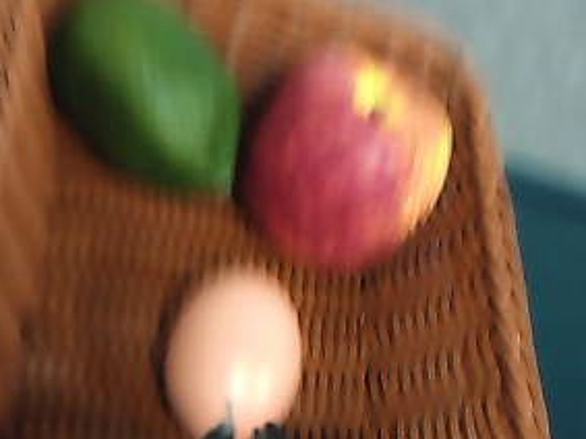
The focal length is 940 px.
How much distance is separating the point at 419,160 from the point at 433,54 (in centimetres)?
8.0

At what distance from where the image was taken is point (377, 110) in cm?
32.6

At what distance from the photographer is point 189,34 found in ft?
1.063

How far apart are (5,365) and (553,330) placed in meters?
0.252

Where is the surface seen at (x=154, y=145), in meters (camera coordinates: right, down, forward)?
(-0.047, -0.025, 0.317)

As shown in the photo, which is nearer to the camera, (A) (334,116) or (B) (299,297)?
(A) (334,116)

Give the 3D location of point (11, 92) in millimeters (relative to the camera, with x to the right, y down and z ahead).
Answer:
(-84, -38, 279)

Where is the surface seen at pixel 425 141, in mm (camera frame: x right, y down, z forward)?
(46, -27, 329)

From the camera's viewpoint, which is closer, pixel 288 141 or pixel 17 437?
pixel 17 437

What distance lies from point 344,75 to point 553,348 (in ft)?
0.554

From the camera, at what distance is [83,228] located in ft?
1.074

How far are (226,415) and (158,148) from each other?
0.094m

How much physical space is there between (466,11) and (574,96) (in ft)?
0.252

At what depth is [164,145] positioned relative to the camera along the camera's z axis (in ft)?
1.040

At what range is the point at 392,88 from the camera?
1.134 feet

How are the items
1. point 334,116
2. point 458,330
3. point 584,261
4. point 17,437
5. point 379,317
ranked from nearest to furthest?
point 17,437, point 334,116, point 458,330, point 379,317, point 584,261

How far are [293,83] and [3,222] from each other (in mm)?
116

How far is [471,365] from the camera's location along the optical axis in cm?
32.8

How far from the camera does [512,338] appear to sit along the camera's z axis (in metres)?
0.324

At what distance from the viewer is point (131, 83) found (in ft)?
1.020

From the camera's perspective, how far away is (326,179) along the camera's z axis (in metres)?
0.317

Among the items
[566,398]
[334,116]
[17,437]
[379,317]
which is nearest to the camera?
[17,437]

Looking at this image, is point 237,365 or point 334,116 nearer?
point 237,365
